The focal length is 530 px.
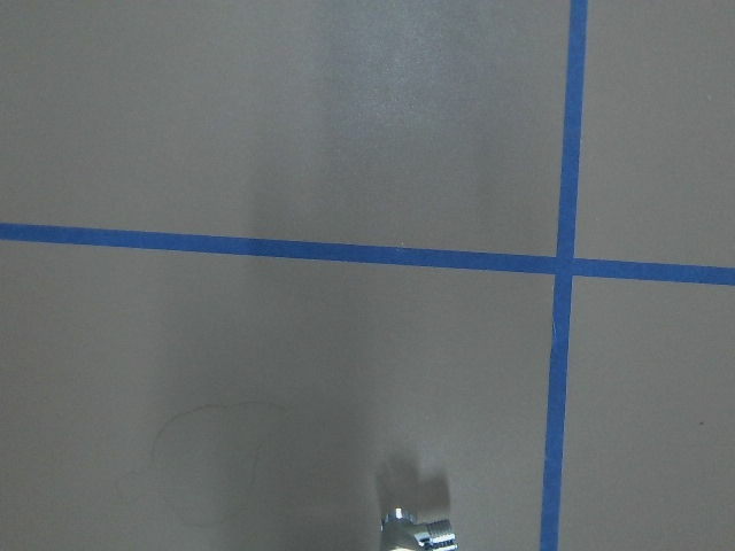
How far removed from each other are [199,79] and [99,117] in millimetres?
63

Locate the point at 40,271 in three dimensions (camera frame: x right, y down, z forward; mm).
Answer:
(-192, -1, 311)

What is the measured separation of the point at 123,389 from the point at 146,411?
19 millimetres

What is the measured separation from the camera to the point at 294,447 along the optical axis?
1.001 feet

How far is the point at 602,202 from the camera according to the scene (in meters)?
0.306

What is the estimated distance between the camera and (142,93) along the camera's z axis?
31.3 cm

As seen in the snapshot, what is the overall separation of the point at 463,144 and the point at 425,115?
28 millimetres

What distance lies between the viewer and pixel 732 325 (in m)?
0.302

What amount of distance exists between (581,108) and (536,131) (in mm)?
29

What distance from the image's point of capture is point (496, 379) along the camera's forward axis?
304 millimetres

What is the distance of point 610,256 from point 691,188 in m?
0.062

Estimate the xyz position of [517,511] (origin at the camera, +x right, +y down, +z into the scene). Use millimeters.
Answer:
(85, 136, 301)

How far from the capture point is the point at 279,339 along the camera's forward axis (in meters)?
0.307

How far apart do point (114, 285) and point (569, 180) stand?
10.70 inches

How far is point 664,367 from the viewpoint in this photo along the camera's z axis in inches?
11.91

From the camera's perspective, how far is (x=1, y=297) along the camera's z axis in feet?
1.019

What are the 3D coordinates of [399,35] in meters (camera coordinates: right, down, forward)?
(0.018, -0.140, 0.311)

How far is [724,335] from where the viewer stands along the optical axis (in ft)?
0.992
